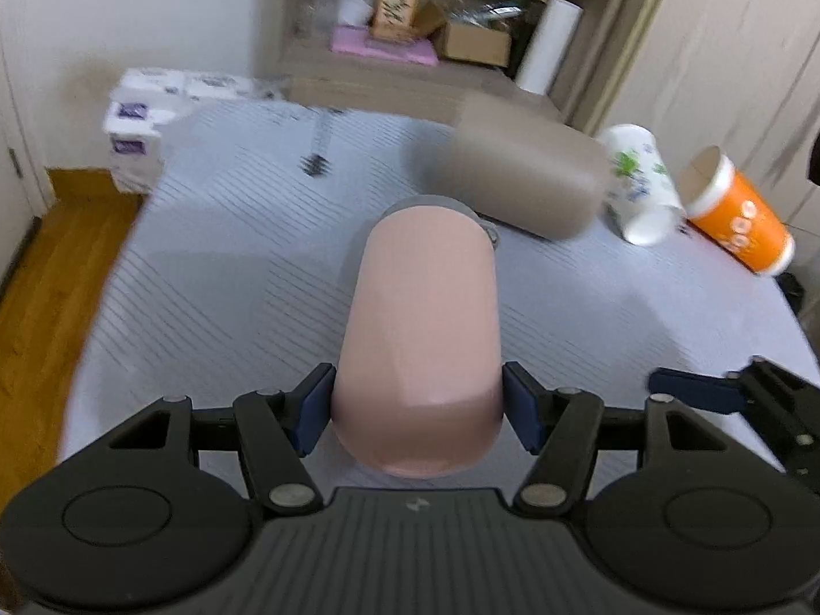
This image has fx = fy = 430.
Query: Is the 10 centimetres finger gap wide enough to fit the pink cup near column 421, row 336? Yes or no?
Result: yes
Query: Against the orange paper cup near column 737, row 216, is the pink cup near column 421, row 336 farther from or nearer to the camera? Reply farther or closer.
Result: closer
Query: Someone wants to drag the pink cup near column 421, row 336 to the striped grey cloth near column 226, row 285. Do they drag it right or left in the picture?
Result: left
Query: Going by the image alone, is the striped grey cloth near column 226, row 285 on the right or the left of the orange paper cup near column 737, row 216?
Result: left
